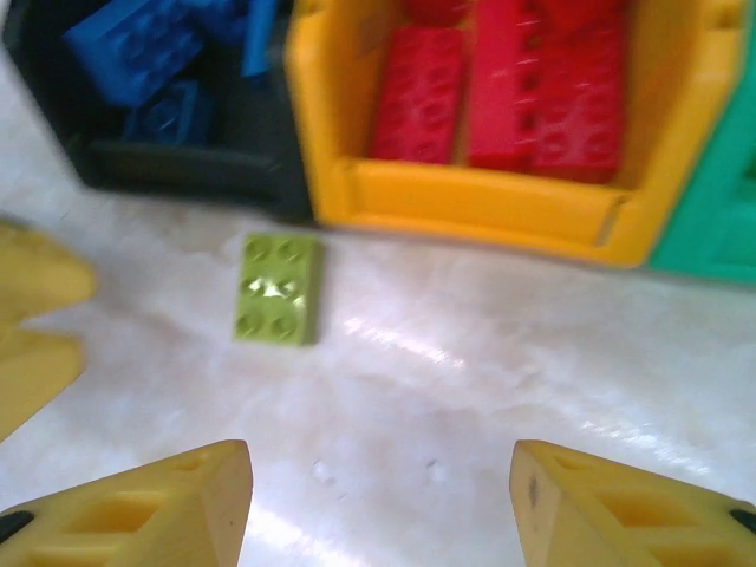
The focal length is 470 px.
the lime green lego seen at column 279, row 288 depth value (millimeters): 199
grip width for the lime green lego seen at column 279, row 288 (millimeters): 34
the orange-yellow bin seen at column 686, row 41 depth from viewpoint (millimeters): 124
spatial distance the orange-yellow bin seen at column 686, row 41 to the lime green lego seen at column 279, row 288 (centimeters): 16.1
